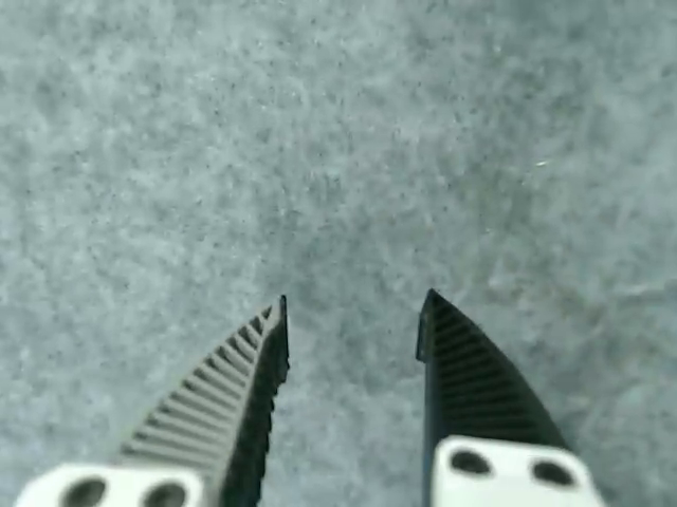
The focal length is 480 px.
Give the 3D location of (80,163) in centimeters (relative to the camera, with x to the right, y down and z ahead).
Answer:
(-6.2, -2.1, 12.2)

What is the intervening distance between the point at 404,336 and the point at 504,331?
2.7cm

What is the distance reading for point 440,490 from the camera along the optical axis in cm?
6.8

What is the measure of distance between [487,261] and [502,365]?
3.8cm

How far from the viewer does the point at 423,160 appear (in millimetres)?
126

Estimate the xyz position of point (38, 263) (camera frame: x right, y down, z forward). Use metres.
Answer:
(-0.074, 0.004, 0.124)

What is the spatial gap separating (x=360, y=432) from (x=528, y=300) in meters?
0.059

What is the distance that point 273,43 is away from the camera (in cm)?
12.2

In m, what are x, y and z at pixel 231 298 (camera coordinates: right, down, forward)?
(-0.025, 0.013, 0.127)

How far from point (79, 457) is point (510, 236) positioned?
0.130 meters

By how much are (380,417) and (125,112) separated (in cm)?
10.5

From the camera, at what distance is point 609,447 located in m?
0.137

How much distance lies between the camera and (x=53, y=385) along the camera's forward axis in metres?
0.128

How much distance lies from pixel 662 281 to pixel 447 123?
0.240ft

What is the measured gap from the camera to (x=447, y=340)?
10.6 centimetres

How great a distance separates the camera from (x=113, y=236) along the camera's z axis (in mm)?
124

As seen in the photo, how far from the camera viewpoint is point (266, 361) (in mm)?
101

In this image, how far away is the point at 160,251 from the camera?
0.125 meters
